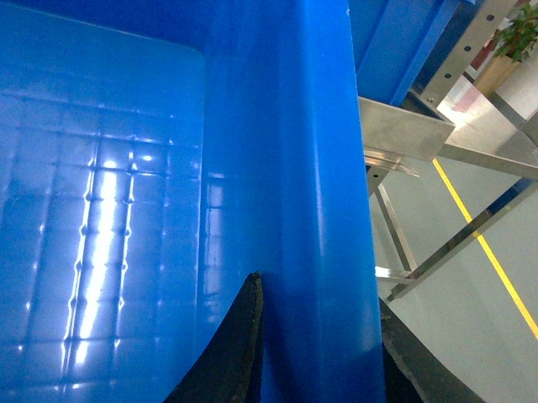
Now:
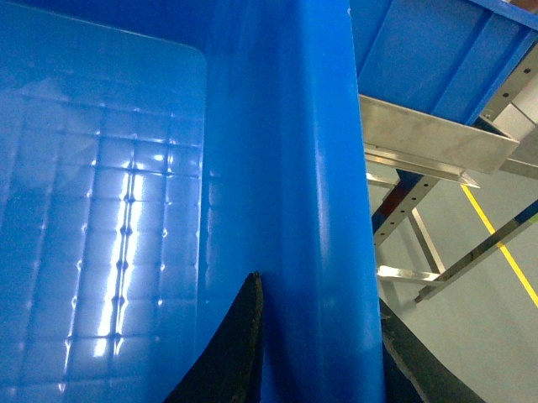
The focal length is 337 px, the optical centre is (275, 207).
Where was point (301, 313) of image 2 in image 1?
on the gripper
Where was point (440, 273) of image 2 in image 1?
[411, 270]
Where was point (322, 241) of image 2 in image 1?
moved
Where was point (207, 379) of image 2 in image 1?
on the gripper
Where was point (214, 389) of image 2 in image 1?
on the gripper
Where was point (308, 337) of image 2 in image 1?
on the gripper
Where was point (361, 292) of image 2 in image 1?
on the gripper
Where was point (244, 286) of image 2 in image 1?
on the gripper
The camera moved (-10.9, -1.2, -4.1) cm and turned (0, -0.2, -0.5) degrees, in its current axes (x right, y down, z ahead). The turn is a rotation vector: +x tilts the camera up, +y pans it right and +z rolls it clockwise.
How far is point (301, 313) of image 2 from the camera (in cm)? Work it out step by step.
Same point in image 1: it moves with the camera, so can't triangulate
Depth by eye ~ 7.4 cm
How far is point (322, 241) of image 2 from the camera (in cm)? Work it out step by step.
Same point in image 1: it moved, so can't triangulate
Depth by eye ~ 7.2 cm
